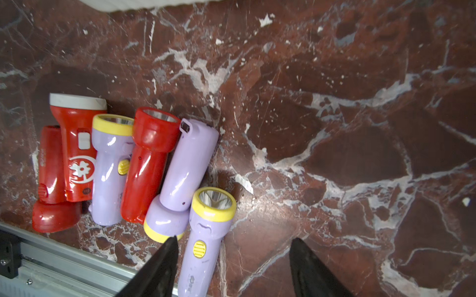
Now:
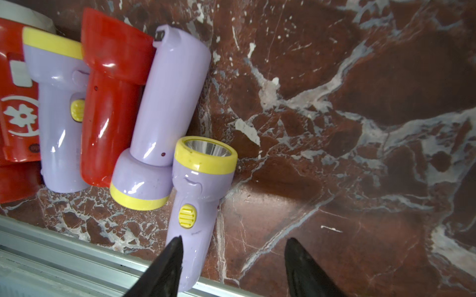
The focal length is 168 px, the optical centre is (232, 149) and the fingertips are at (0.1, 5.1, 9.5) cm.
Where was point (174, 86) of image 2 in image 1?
[193, 159]
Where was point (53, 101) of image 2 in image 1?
[106, 162]
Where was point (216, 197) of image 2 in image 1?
[220, 235]
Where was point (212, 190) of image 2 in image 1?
[218, 231]
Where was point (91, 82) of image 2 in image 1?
[136, 153]
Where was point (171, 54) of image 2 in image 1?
[193, 141]
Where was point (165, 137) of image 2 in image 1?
[185, 192]
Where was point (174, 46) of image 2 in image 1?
[195, 136]
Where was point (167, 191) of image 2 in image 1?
[184, 228]
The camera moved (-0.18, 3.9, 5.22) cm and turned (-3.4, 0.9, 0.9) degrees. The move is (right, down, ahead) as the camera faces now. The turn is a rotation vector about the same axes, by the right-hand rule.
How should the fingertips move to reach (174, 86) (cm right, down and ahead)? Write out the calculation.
In image 1: (193, 159)
Lens distortion: small, but non-square pixels can throw off triangulation
Depth ≈ 11.2 cm
Right of the camera ≈ -3.8 cm
Down from the camera ≈ -4.0 cm
From the fingertips = (right, down, depth) − fingertips = (-3.8, -4.0, 11.2) − (0.1, 5.1, 9.5) = (-3.9, -9.1, 1.7) cm
If I closed now, would that point be between the fingertips? no
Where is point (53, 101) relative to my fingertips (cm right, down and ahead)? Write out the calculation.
In image 1: (106, 162)
Lens distortion: small
Without the rotation = (106, 162) rotated by (3.4, -0.9, -0.9) degrees = (102, 154)
Shift in y = 154 − 101 = 53 px
Pixels from centre = 154 − 149 = 5 px
Depth = (focal length × move down − pixels from centre × move ahead) ÷ shift = (168 × 3.9 − 5 × 5.22) ÷ 53 = (655.2 − 26.1) ÷ 53 = 629.1 ÷ 53 = 11.9 cm
Right of the camera ≈ -12.7 cm
Down from the camera ≈ -3.2 cm
From the fingertips = (right, down, depth) − fingertips = (-12.7, -3.2, 11.9) − (0.1, 5.1, 9.5) = (-12.8, -8.3, 2.4) cm
If I closed now, would that point be between the fingertips? no
